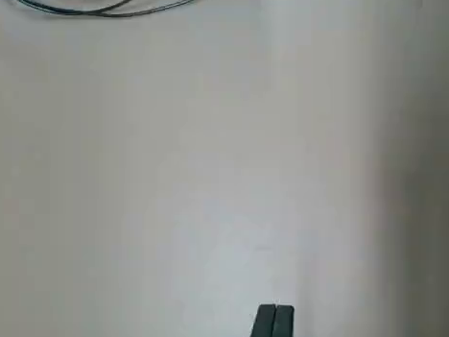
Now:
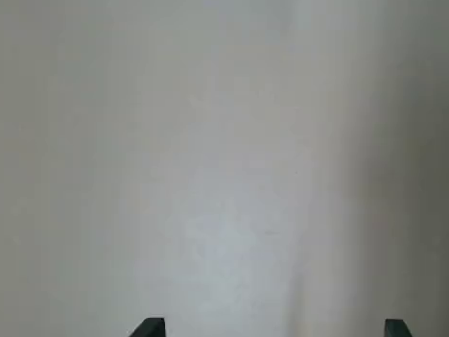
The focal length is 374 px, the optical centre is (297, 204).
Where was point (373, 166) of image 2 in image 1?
[355, 176]
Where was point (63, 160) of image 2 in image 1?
[68, 196]
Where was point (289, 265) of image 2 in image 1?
[283, 277]
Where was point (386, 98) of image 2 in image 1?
[360, 111]
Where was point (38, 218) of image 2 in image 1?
[49, 251]
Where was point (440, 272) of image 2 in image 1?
[430, 272]
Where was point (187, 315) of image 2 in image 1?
[191, 332]
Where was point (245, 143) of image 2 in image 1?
[232, 165]
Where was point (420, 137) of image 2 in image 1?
[397, 145]
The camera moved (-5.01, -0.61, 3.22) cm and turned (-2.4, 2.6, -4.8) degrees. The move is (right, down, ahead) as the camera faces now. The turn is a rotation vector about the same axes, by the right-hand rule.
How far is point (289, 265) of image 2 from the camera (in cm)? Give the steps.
Match in image 1: (283, 277)
Lens distortion: small
With the camera's turn undone = (283, 277) rotated by (2.4, -2.6, 4.8) degrees = (261, 259)
Parallax in x = 261 - 289 = -28 px
Pixels from centre = 261 - 297 = -36 px
Depth = (focal length * move right - pixels from centre * move ahead) / parallax = (374 * (-5.01) - (-36) * 3.22) / (-28) = (-1873.74 - (-115.92)) / (-28) = -1757.82 / (-28) = 62.8 cm
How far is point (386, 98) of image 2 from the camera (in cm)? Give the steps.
Match in image 1: (360, 111)
Lens distortion: small
With the camera's turn undone = (360, 111) rotated by (2.4, -2.6, 4.8) degrees = (352, 100)
Parallax in x = 352 - 386 = -34 px
Pixels from centre = 352 - 297 = 55 px
Depth = (focal length * move right - pixels from centre * move ahead) / parallax = (374 * (-5.01) - 55 * 3.22) / (-34) = (-1873.74 - 177.1) / (-34) = -2050.84 / (-34) = 60.3 cm
